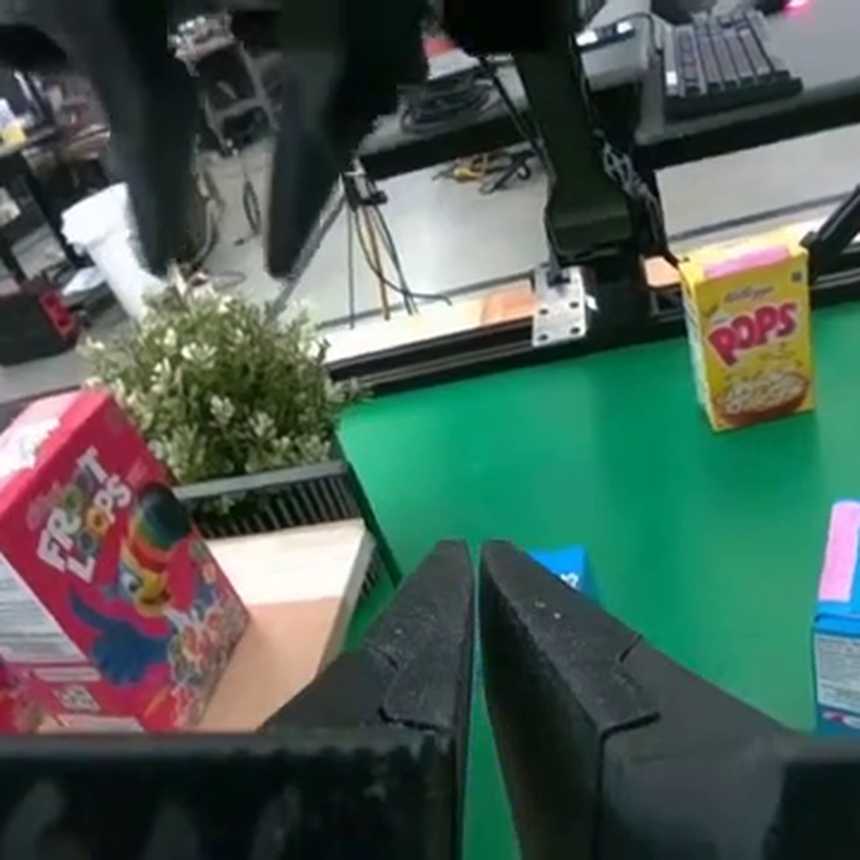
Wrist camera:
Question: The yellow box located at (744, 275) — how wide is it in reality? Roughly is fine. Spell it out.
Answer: seventy-eight millimetres

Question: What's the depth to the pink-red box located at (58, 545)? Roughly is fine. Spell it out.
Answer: two hundred fifty-five millimetres

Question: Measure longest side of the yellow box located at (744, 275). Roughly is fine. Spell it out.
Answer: one hundred twenty-seven millimetres

